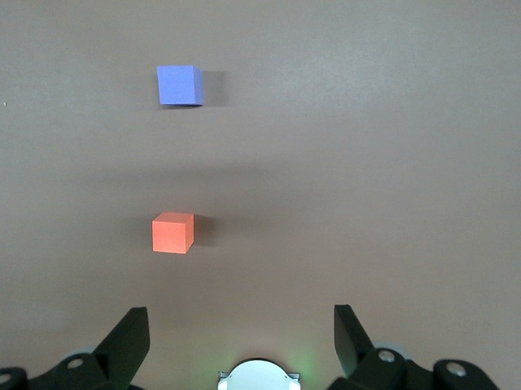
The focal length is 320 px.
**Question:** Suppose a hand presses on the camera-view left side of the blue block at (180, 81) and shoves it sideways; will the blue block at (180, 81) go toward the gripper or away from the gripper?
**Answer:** toward the gripper

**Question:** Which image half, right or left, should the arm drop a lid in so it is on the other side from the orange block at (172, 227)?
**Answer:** right

